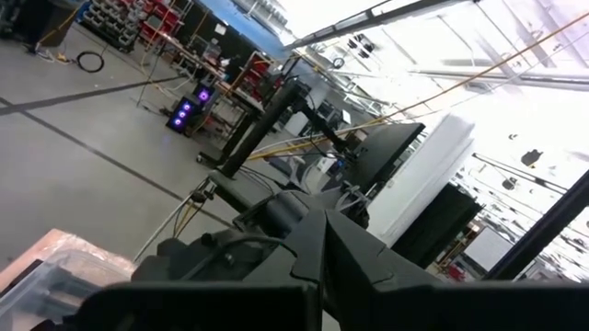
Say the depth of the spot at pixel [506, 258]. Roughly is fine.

0.6 meters

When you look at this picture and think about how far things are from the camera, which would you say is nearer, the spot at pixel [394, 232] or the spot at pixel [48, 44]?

The spot at pixel [48, 44]

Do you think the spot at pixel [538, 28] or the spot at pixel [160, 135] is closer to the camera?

The spot at pixel [538, 28]

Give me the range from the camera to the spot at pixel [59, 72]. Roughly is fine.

3.1 meters

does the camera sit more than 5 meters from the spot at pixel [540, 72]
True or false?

False

